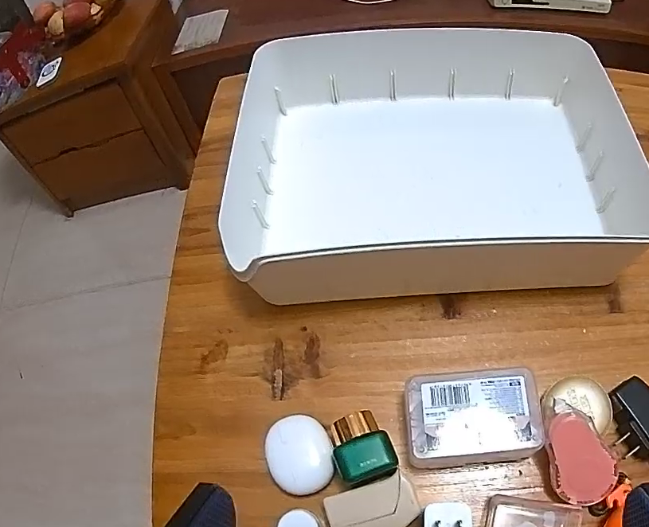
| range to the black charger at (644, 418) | 26 cm |
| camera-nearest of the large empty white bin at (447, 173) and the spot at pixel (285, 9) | the large empty white bin at (447, 173) |
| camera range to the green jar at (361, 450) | 27 cm |
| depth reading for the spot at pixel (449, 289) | 34 cm |
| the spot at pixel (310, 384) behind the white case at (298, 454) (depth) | 5 cm |
